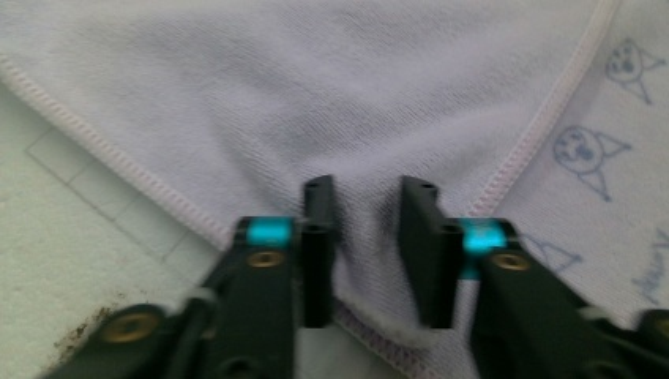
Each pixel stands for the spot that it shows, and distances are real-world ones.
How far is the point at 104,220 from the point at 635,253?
16.4cm

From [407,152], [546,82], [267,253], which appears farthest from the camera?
[546,82]

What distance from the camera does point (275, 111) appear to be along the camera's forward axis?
114 millimetres

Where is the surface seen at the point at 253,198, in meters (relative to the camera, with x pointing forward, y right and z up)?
(0.100, -0.024, -0.002)

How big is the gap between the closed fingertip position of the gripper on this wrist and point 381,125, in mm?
29

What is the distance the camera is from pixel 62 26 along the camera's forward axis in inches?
4.94

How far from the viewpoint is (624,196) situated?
4.18 inches

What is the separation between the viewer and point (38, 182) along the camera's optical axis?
4.71 inches

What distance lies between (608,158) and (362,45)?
0.318 ft

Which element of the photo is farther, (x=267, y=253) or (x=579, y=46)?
(x=579, y=46)

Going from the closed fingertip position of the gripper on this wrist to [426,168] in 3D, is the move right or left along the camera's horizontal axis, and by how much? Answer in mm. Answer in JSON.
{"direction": "right", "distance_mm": 18}

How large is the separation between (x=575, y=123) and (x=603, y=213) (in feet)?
0.127

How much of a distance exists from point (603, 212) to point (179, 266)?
0.433 feet

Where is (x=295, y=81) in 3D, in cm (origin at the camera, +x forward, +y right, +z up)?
(12.0, -1.4, 3.8)

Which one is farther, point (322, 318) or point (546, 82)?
point (546, 82)

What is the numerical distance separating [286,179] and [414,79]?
0.210 feet

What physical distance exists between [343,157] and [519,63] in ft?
0.280

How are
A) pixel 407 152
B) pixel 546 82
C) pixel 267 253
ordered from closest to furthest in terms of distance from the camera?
pixel 267 253 < pixel 407 152 < pixel 546 82

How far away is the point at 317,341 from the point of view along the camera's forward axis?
9.8 centimetres

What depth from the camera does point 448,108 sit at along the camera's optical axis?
12.1 cm

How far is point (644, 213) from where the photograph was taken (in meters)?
0.102

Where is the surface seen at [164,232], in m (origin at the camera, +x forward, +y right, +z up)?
(0.113, -0.056, -0.014)

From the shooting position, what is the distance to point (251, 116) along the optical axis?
11.2cm

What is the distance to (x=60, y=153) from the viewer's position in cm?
12.4

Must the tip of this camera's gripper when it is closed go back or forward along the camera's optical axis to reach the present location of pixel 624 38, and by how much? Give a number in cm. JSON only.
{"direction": "forward", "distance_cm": 3.6}

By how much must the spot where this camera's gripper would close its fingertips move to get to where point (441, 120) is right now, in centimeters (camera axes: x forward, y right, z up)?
(0.4, 2.7, 3.1)

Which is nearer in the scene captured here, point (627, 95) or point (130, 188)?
point (130, 188)
